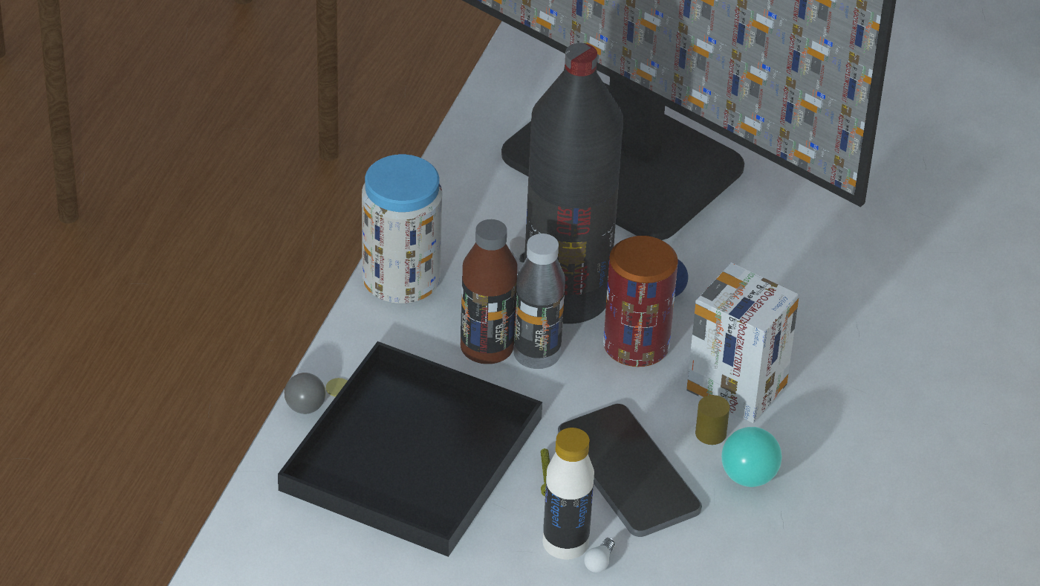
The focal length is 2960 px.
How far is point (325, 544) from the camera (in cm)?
273.3
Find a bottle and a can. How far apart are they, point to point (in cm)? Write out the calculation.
Bottle: pixel (489, 296), depth ≈ 284.8 cm
Can: pixel (639, 300), depth ≈ 284.8 cm
Gap in the image plane ≈ 14.5 cm
Depth gap = 284.8 − 284.8 = 0.0 cm
Straight-line distance = √(gap in the image plane² + depth gap²) = √(14.5² + 0.0²) = 14.5 cm
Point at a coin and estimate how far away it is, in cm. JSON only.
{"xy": [335, 386], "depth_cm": 287.9}
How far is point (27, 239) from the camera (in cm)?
404.4
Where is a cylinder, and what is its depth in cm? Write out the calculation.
Location: (712, 419)
Edge pixels: (709, 444), (715, 395)
Apparent size = √((715 − 709)² + (444 − 395)²) = 49 px
Physical size ≈ 4.8 cm
Distance = focal length × physical size / apparent size = 2960 × 4.8 / 49 = 290.0 cm
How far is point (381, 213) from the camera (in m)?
2.887
